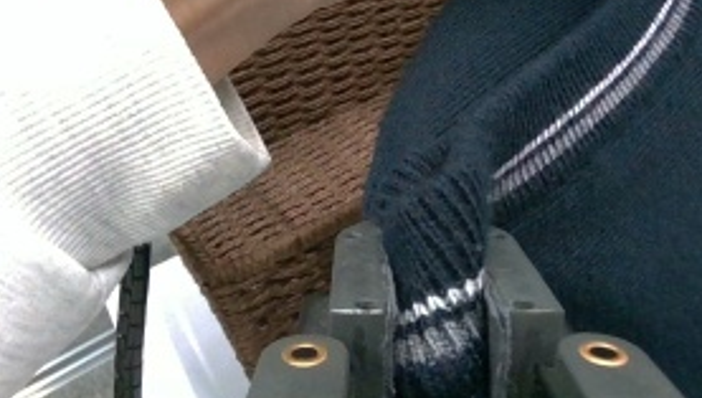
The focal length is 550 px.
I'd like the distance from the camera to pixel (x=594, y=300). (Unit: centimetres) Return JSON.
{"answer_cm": 12.0}
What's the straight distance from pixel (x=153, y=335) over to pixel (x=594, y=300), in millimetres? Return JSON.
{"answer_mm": 287}
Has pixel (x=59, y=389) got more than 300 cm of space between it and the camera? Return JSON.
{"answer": false}
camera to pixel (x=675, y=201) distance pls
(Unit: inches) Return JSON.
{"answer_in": 4.9}
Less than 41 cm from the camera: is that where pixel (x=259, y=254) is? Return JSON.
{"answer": true}
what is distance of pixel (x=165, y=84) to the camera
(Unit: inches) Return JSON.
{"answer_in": 5.2}
